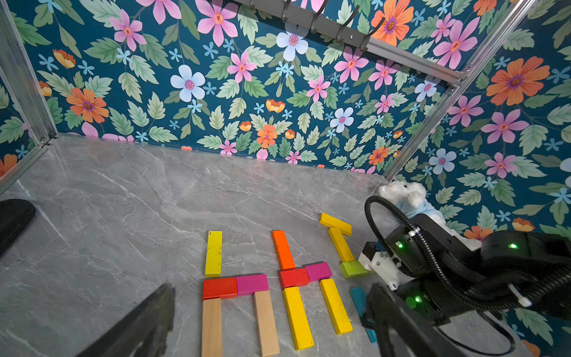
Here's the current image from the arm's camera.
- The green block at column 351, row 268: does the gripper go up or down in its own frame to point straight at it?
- down
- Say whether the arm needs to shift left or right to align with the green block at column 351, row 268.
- right
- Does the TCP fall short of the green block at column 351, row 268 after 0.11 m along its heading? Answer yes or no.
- yes
